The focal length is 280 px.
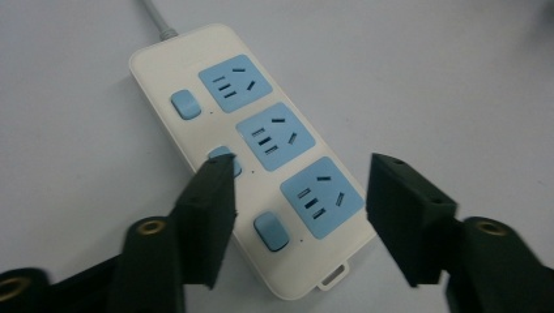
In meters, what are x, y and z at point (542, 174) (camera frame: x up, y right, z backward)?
(-0.013, 0.200, -0.212)

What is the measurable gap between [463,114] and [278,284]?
0.199 meters

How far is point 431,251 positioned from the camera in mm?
71

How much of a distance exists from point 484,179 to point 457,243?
17.2 cm

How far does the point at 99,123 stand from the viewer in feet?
0.587

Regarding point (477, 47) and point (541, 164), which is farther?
point (477, 47)

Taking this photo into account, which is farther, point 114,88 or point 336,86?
point 336,86

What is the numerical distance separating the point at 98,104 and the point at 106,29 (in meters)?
0.067

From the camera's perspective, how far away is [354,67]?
0.230m

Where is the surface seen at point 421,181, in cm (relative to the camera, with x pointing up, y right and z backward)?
(-0.7, 4.1, -8.0)

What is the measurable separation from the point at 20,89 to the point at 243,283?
7.38 inches

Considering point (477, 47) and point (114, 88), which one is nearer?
point (114, 88)

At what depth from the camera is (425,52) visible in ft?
0.814

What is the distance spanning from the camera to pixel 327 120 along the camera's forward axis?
0.206 m

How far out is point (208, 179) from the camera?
82mm

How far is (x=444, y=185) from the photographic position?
19.6cm

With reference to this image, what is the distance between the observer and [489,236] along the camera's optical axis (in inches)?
2.52

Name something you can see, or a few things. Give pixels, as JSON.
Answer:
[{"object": "switch", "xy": [221, 150]}]
